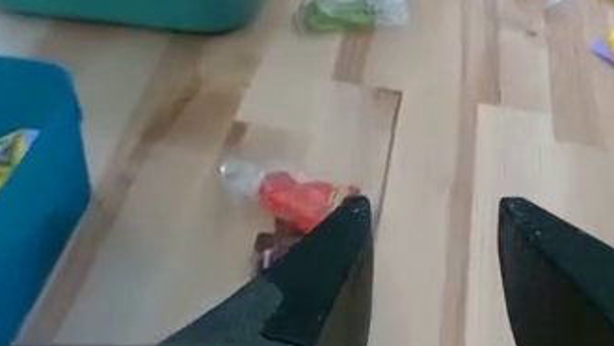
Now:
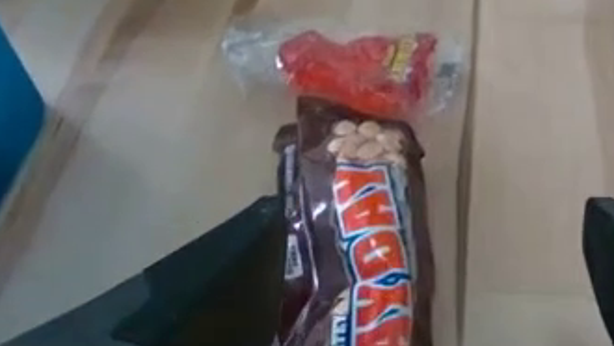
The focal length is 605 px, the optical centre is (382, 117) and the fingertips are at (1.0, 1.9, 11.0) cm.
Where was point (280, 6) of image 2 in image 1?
[260, 141]
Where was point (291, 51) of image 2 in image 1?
[269, 183]
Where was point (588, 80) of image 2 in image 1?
[445, 232]
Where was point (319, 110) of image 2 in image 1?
[286, 231]
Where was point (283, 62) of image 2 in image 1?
[264, 190]
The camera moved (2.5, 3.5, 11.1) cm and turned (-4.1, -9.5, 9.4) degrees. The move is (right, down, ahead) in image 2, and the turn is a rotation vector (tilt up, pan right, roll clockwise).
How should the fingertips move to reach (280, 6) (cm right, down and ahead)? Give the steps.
Same point in image 1: (260, 141)
Lens distortion: small
Corrected for the turn = (260, 141) rotated by (4.1, 9.5, -9.4) degrees = (364, 109)
Parallax in y = 109 - 6 = 103 px
Pixels from centre = 109 - 117 = -8 px
Depth = (focal length × move down - pixels from centre × move ahead) / parallax = (605 × 3.5 - (-8) × 11.1) / 103 = (2117.5 - (-88.8)) / 103 = 2206.3 / 103 = 21.4 cm
Right of the camera = (x - centre x) × depth / focal length = (280 - 382) × 21.4 / 605 = -3.6 cm
Down from the camera = (y - centre y) × depth / focal length = (6 - 117) × 21.4 / 605 = -3.9 cm
From the fingertips = (right, down, depth) - fingertips = (-3.6, -3.9, 21.4) - (1.0, 1.9, 11.0) = (-4.6, -5.8, 10.4) cm
Is that point where the fingertips would close? no
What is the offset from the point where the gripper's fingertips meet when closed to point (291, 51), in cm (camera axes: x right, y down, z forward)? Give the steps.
Same point in image 1: (269, 183)
Lens distortion: small
Corrected for the turn = (269, 183) rotated by (4.1, 9.5, -9.4) degrees = (379, 148)
Parallax in y = 148 - 51 = 97 px
Pixels from centre = 148 - 117 = 31 px
Depth = (focal length × move down - pixels from centre × move ahead) / parallax = (605 × 3.5 - 31 × 11.1) / 97 = (2117.5 - 344.1) / 97 = 1773.4 / 97 = 18.3 cm
Right of the camera = (x - centre x) × depth / focal length = (291 - 382) × 18.3 / 605 = -2.8 cm
Down from the camera = (y - centre y) × depth / focal length = (51 - 117) × 18.3 / 605 = -2.0 cm
From the fingertips = (right, down, depth) - fingertips = (-2.8, -2.0, 18.3) - (1.0, 1.9, 11.0) = (-3.8, -3.9, 7.3) cm
Is that point where the fingertips would close? no
